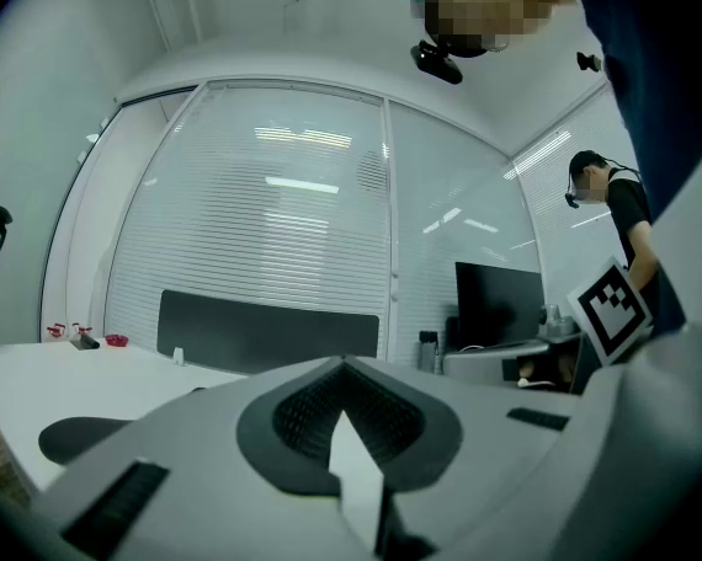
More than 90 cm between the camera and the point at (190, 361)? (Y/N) N.
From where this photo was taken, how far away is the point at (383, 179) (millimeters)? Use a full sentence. Relative to the camera, the point at (383, 179) sits at a depth of 831 mm.
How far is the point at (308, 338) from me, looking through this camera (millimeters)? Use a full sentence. The point at (308, 338) appears at a camera distance of 606 mm.
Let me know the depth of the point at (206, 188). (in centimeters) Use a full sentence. The point at (206, 188) sits 61.4 cm from the camera.
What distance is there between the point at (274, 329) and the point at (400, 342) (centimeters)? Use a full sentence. The Euclidean distance from the point at (274, 329) to the point at (400, 342) measures 48.6 cm.
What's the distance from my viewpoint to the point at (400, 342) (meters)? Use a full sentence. The point at (400, 342) has a depth from the camera of 0.725 m.
